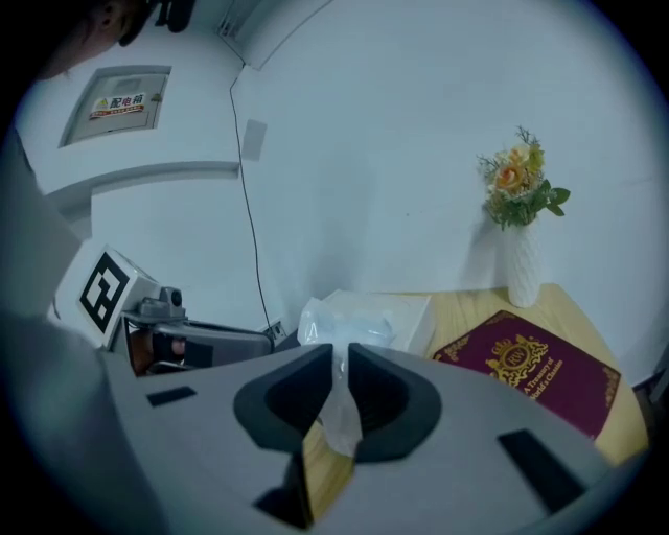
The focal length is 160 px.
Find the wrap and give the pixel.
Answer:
(340, 414)

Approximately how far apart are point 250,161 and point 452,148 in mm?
853

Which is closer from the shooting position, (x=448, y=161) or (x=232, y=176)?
(x=448, y=161)

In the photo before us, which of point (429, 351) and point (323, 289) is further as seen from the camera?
point (323, 289)

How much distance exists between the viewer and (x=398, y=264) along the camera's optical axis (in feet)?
1.491

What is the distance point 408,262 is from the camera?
436 mm

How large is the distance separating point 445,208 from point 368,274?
0.997ft

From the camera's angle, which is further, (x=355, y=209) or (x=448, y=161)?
(x=355, y=209)

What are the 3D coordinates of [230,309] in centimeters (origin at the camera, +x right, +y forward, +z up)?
(-46.0, 57.7, -18.5)

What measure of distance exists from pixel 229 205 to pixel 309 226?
16.14 inches

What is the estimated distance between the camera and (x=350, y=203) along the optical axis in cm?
48.2

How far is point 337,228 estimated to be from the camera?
53.9 centimetres

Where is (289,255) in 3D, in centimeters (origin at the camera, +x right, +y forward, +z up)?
(-24.5, 74.4, 5.2)

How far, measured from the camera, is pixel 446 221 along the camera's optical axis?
344 mm

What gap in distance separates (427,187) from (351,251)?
29.9cm

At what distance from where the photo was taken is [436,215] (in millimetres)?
355

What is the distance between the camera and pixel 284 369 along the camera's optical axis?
64 millimetres

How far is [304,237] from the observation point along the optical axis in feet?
2.109
